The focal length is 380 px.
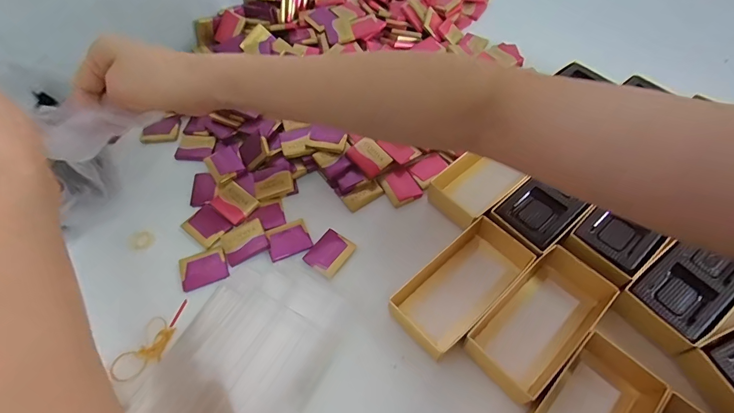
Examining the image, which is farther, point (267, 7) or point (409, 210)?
point (267, 7)

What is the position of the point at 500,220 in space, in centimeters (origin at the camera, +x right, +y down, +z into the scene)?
(11.6, 1.2, 33.1)

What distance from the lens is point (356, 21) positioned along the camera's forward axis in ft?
1.56

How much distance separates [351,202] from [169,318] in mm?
188

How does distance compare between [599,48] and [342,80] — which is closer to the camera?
[342,80]

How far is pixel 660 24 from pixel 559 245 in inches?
32.30

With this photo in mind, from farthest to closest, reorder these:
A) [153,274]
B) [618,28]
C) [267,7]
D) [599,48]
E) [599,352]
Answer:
1. [599,48]
2. [618,28]
3. [267,7]
4. [153,274]
5. [599,352]

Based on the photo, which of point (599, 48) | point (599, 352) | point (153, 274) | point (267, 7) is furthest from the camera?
point (599, 48)

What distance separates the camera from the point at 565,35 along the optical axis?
95.4 cm

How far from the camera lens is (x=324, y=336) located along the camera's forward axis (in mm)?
304

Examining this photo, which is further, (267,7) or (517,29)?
(517,29)

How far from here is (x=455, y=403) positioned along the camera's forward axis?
282mm

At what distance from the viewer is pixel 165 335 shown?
0.31m

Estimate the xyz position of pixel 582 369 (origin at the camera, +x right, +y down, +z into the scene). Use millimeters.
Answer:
(166, 125, 294)

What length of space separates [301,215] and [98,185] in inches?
6.63

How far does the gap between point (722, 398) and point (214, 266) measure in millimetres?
404

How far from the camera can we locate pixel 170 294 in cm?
33.3

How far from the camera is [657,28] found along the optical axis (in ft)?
2.77

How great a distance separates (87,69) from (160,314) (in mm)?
202

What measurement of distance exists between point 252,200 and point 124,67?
0.482 feet

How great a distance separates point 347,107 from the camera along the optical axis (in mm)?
311

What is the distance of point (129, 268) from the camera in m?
0.34

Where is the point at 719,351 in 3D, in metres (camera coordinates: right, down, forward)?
(0.250, 0.103, 0.272)
